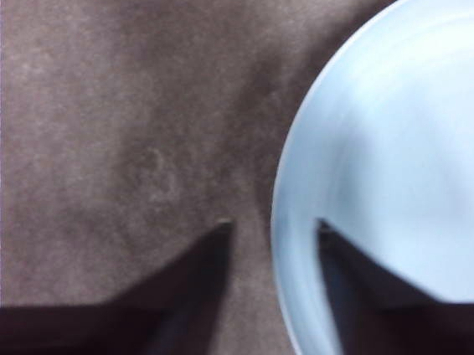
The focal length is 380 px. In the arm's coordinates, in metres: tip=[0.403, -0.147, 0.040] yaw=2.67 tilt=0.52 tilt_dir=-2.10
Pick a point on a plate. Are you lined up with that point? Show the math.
Plate: at (410, 149)
Spot straight below the gripper: (273, 230)
Gap right in the picture: about 0.059 m
Gap up in the picture: about 0.034 m
Picture right, in the arm's axes = (cos(yaw), sin(yaw)) = (cos(2.67), sin(2.67)) = (-0.891, 0.454)
Picture up, in the arm's axes = (-sin(yaw), cos(yaw)) = (-0.454, -0.891)
Move = gap right * picture right + gap up * picture up = 0.059 * (-0.891, 0.454) + 0.034 * (-0.454, -0.891) = (-0.068, -0.004) m
Goal = tip + move = (0.403, -0.147) + (-0.068, -0.004) = (0.335, -0.151) m
Length of the move = sqrt((-0.068)^2 + (-0.004)^2) = 0.068 m
Lined up (within 0.02 m)? 0.068 >= 0.02, so no
